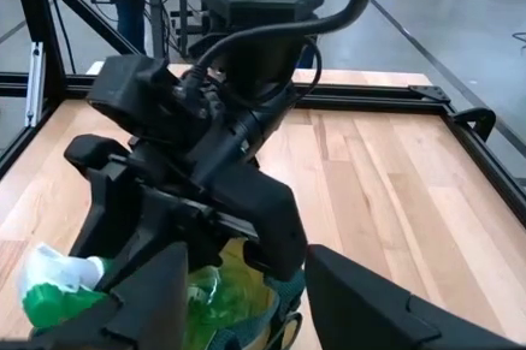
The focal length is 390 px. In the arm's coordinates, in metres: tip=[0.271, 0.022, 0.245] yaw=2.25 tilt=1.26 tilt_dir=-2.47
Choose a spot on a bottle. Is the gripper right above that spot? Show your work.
Bottle: at (60, 277)
Where the gripper would land: below the picture
Error right in the picture: about -0.085 m
Error up in the picture: about 0.048 m
Picture right, in the arm's axes = (cos(yaw), sin(yaw)) = (cos(2.25), sin(2.25)) = (-0.628, 0.778)
Picture up, in the arm's axes = (-sin(yaw), cos(yaw)) = (-0.778, -0.628)
Move = error right * picture right + error up * picture up = -0.085 * (-0.628, 0.778) + 0.048 * (-0.778, -0.628) = (0.016, -0.096) m
New position = tip + move = (0.271, 0.022) + (0.016, -0.096) = (0.287, -0.074) m
Distance to move = sqrt(0.016^2 + (-0.096)^2) = 0.097 m
Lined up (within 0.02 m)? 0.097 >= 0.02, so no
